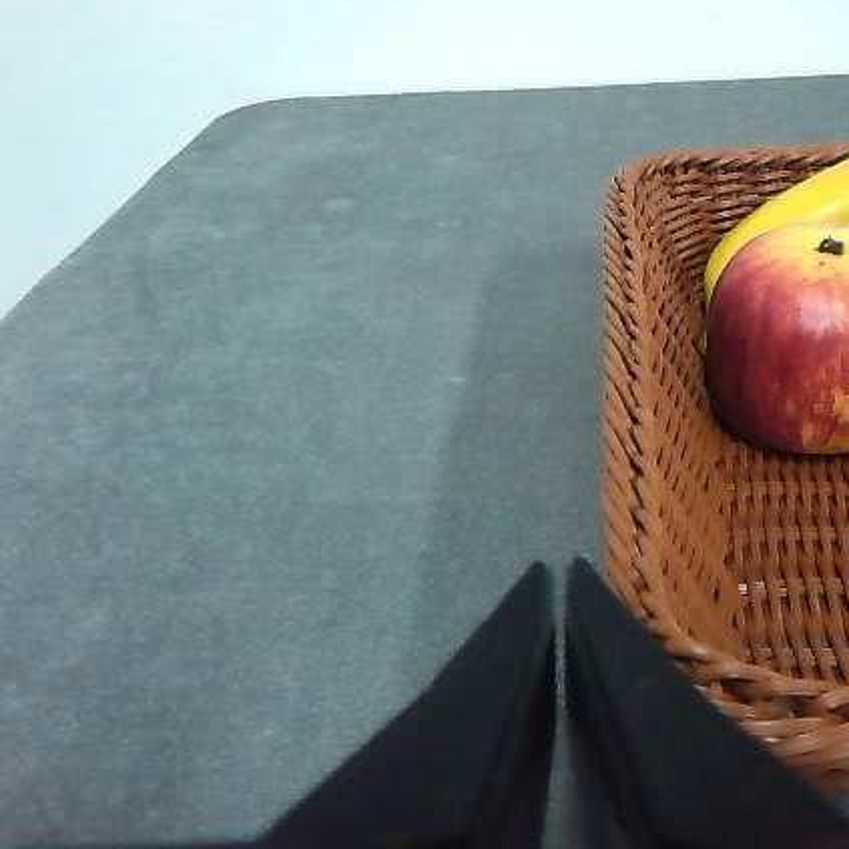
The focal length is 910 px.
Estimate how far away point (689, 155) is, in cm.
40.4
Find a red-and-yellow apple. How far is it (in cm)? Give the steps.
Position in the image: (819, 316)
Edge pixels: (819, 223), (819, 452)
Size in the image = 452 - 223 = 229 px
Actual size ≈ 7.4 cm
Distance = focal length · actual size / size in the image = 910 · 7.4 / 229 = 29.4 cm
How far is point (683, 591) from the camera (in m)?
0.211
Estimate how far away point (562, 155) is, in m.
0.583
